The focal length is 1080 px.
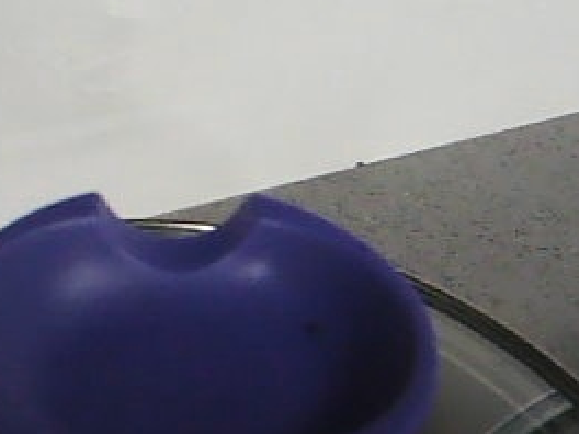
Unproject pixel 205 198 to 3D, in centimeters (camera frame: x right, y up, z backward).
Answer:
(-3.9, 0.9, -50.0)

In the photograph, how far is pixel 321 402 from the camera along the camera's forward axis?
0.449 feet

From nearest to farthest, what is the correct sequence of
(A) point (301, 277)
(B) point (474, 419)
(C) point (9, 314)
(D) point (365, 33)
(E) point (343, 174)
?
(C) point (9, 314) → (A) point (301, 277) → (B) point (474, 419) → (D) point (365, 33) → (E) point (343, 174)

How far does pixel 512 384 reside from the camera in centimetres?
20.2

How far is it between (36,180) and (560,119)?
30.8 centimetres

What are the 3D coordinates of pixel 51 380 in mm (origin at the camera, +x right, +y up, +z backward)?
(-29, -20, -129)

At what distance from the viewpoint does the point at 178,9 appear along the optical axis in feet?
1.414

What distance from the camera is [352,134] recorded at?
20.83 inches

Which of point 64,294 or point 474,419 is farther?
point 474,419

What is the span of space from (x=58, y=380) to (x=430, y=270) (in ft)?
1.185

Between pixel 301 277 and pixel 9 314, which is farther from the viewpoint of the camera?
pixel 301 277

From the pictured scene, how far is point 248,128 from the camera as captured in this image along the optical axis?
0.489m

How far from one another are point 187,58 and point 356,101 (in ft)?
0.339

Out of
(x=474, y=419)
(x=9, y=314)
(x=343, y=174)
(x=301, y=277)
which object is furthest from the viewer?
(x=343, y=174)

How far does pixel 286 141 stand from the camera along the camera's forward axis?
1.663 feet

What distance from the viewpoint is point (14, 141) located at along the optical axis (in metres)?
0.423

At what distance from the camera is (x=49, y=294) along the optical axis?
13.8cm

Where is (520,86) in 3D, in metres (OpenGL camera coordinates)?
(0.123, 0.069, -0.579)

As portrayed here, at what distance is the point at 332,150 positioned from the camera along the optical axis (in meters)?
0.528

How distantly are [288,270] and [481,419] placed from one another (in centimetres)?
5.9

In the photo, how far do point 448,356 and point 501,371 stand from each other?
0.010 meters

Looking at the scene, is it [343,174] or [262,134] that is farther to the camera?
[343,174]
